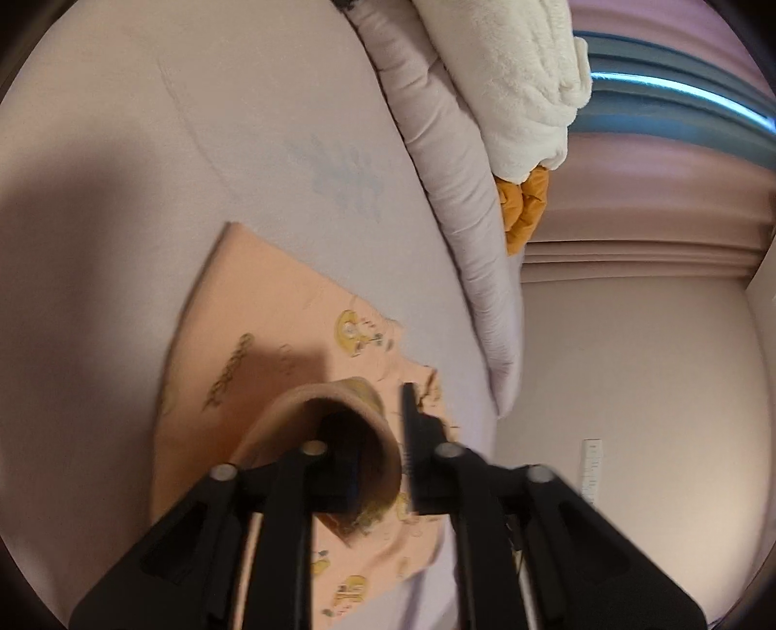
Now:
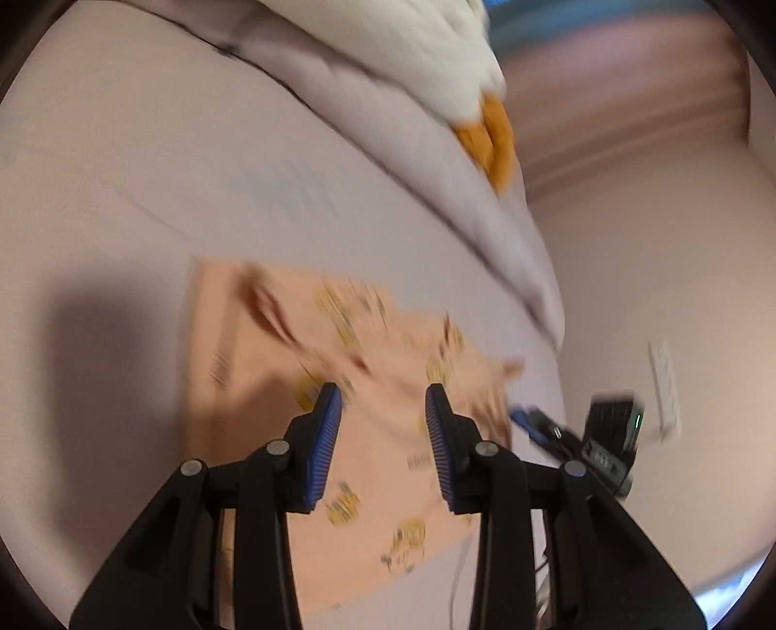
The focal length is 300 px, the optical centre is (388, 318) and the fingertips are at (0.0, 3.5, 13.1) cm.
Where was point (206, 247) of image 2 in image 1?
[246, 214]
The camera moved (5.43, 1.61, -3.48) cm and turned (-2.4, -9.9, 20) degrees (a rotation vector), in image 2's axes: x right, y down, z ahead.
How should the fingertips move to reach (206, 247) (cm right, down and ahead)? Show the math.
In image 1: (246, 214)
Lens distortion: too large to triangulate
Depth by eye ≈ 15.4 cm
Right of the camera ≈ -11.0 cm
Down from the camera ≈ -4.3 cm
From the fingertips = (right, down, depth) − fingertips = (-11.0, -4.3, 15.4) − (0.0, 3.5, 13.1) = (-11.0, -7.8, 2.3) cm
Between the fingers? no
